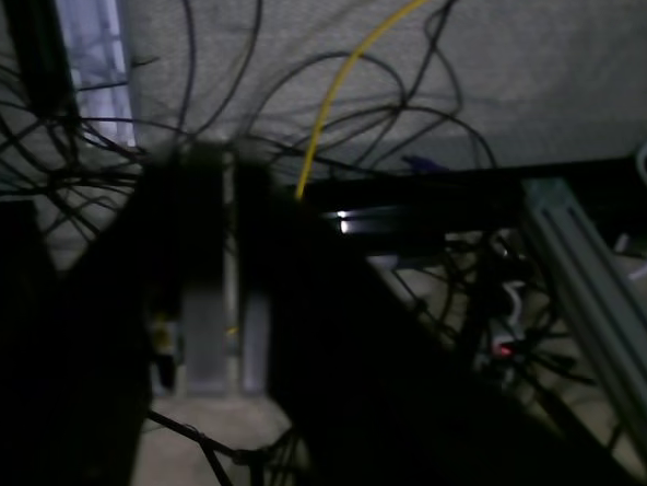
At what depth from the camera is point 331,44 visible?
0.656 m

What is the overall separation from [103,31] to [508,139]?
0.500 meters

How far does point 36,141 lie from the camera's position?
658 mm

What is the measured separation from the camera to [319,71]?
677 millimetres

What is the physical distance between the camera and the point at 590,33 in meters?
0.698

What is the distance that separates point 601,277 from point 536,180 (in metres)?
0.160

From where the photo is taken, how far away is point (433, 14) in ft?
2.139

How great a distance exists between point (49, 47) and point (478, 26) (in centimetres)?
45.6

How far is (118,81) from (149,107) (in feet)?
0.218

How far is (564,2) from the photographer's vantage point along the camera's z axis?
2.191ft

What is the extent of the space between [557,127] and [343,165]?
0.857 feet

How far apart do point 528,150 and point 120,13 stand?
520 mm

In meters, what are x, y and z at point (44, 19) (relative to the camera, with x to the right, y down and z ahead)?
(-0.281, -0.225, 0.557)

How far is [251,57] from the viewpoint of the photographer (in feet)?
2.138

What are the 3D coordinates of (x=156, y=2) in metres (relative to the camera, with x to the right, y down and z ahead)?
(-0.172, -0.248, 0.589)

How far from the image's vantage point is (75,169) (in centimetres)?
68.8

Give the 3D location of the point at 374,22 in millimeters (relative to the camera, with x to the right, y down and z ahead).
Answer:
(51, -236, 649)

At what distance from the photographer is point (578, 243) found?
74.0cm
